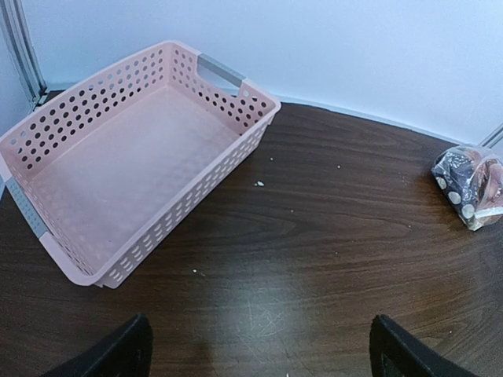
Question: The pink basket at (x=108, y=165), relative to the gripper: left side or right side?
Answer: left

